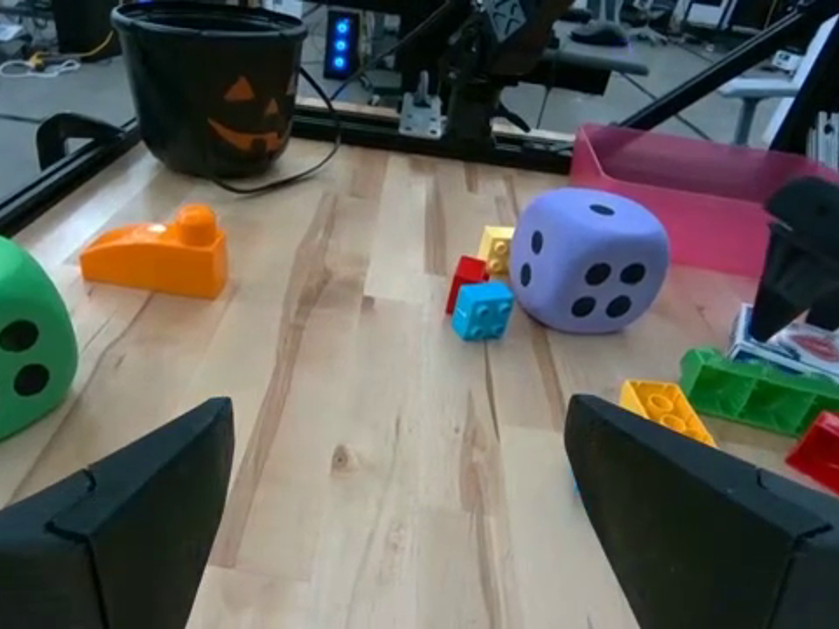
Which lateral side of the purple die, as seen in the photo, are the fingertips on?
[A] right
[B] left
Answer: B
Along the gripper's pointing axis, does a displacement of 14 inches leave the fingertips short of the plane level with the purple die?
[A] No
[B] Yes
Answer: A
